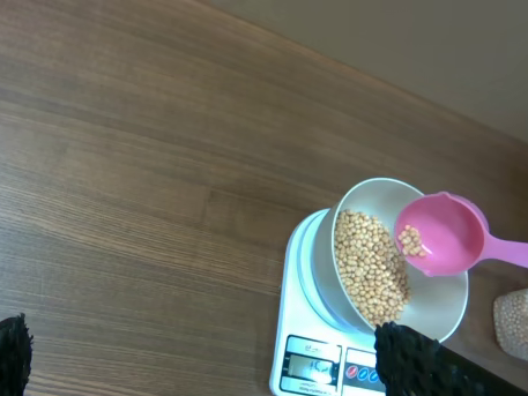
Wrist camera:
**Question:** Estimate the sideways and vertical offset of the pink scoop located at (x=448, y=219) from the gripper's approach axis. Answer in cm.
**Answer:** right 21.3 centimeters; down 8.5 centimeters

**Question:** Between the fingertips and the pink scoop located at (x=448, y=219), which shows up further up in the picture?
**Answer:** the pink scoop located at (x=448, y=219)

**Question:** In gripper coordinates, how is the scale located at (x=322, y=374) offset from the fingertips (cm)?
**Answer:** right 11.5 centimeters; down 25.3 centimeters; forward 20.1 centimeters

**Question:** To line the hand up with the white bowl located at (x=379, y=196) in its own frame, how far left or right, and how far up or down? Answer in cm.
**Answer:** right 18.4 centimeters; down 9.8 centimeters

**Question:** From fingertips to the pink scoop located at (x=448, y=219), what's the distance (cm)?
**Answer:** about 32.2 centimeters

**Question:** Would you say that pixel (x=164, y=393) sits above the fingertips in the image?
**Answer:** no

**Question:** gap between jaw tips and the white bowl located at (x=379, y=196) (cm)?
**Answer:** about 37.1 centimeters

